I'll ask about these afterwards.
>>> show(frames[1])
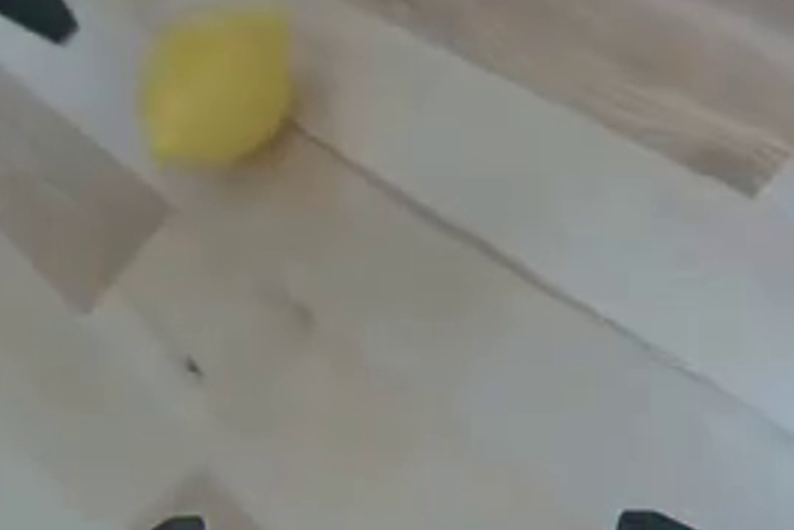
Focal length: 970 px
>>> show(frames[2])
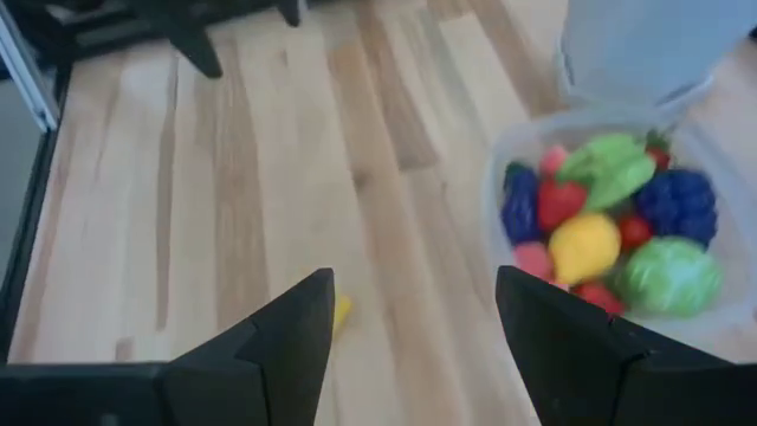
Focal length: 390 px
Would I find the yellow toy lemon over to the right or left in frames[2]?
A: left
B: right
B
